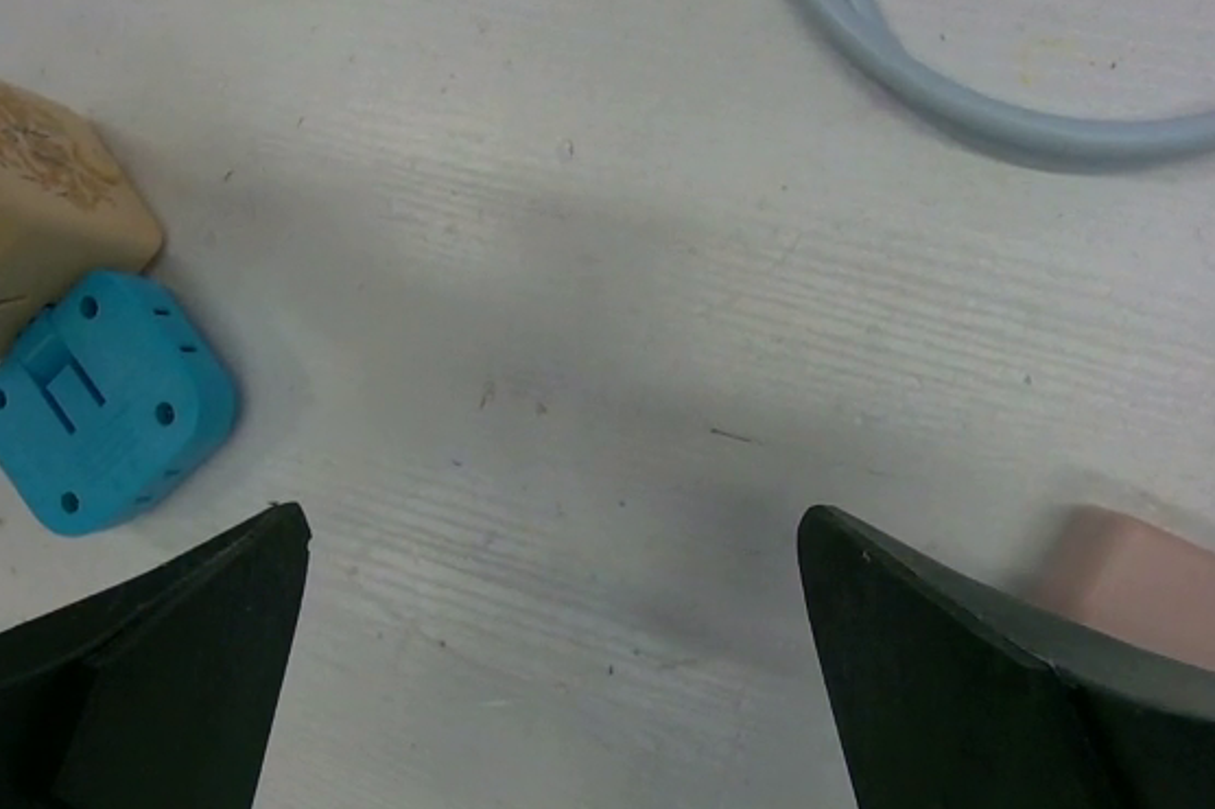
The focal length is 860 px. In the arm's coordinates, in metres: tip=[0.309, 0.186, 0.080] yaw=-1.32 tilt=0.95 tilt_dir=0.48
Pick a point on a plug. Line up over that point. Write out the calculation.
Plug: pixel (112, 399)
Where the gripper would land: (635, 507)
Gap right in the picture: about -0.134 m
Gap up in the picture: about 0.027 m
Picture right, in the arm's axes = (cos(yaw), sin(yaw)) = (cos(-1.32), sin(-1.32)) = (0.248, -0.969)
Picture up, in the arm's axes = (-sin(yaw), cos(yaw)) = (0.969, 0.248)
Move = gap right * picture right + gap up * picture up = -0.134 * (0.248, -0.969) + 0.027 * (0.969, 0.248) = (-0.007, 0.137) m
New position = tip + move = (0.309, 0.186) + (-0.007, 0.137) = (0.302, 0.323) m
Length of the move = sqrt((-0.007)^2 + 0.137^2) = 0.137 m
Lined up before the move (within 0.02 m)? 0.137 >= 0.02, so no
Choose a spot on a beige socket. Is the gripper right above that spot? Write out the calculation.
Beige socket: pixel (25, 202)
Where the gripper would land: (635, 507)
Gap right in the picture: about -0.139 m
Gap up in the picture: about 0.074 m
Picture right, in the arm's axes = (cos(yaw), sin(yaw)) = (cos(-1.32), sin(-1.32)) = (0.248, -0.969)
Picture up, in the arm's axes = (-sin(yaw), cos(yaw)) = (0.969, 0.248)
Move = gap right * picture right + gap up * picture up = -0.139 * (0.248, -0.969) + 0.074 * (0.969, 0.248) = (0.037, 0.153) m
New position = tip + move = (0.309, 0.186) + (0.037, 0.153) = (0.346, 0.339) m
Length of the move = sqrt(0.037^2 + 0.153^2) = 0.157 m
Lined up (within 0.02 m)? 0.157 >= 0.02, so no
